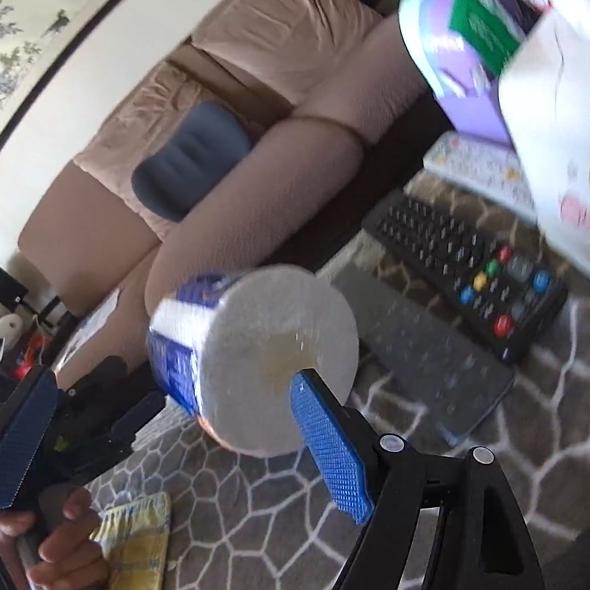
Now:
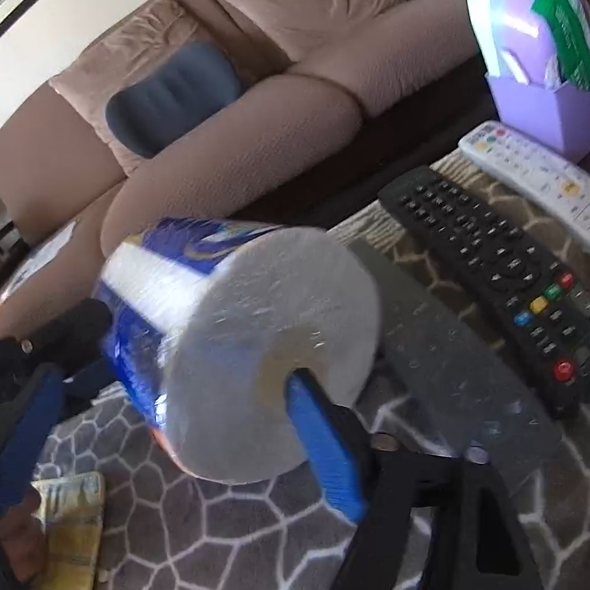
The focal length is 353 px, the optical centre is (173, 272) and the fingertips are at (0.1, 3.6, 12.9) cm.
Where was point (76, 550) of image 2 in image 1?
[147, 555]
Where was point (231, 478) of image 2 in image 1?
[260, 448]
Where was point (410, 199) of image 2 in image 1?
[383, 222]
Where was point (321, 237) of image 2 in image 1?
[289, 269]
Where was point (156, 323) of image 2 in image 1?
[189, 346]
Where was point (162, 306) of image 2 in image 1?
[191, 334]
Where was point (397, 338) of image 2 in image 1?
[376, 333]
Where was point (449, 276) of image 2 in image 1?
[417, 278]
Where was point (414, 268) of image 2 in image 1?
[394, 278]
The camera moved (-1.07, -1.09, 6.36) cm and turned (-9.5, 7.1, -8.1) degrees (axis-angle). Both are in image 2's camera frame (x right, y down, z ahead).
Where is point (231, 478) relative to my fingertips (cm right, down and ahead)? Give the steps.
Match in image 1: (260, 448)
Lens distortion: large, but it mostly cancels out here
Corrected for the turn = (260, 448) rotated by (9.5, -7.1, 8.1) degrees = (191, 384)
Shift in y = 384 - 478 = -94 px
Pixels from centre = 384 - 272 = 112 px
Depth = (focal length · move down - pixels from centre · move ahead) / shift = (353 · (-1.09) - 112 · 6.36) / (-94) = (-384.77 - 712.32) / (-94) = -1097.09 / (-94) = 11.7 cm
Right of the camera ≈ 2.2 cm
Down from the camera ≈ 7.9 cm
Offset = (right, down, depth) - fingertips = (2.2, 7.9, 11.7) - (0.1, 3.6, 12.9) = (2.1, 4.3, -1.2) cm
Between the fingers? no
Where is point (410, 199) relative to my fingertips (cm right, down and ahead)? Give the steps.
Match in image 1: (383, 222)
Lens distortion: too large to triangulate
Depth ≈ 18.7 cm
Right of the camera ≈ 15.3 cm
Down from the camera ≈ -4.7 cm
Offset = (right, down, depth) - fingertips = (15.3, -4.7, 18.7) - (0.1, 3.6, 12.9) = (15.2, -8.3, 5.8) cm
Between the fingers? no
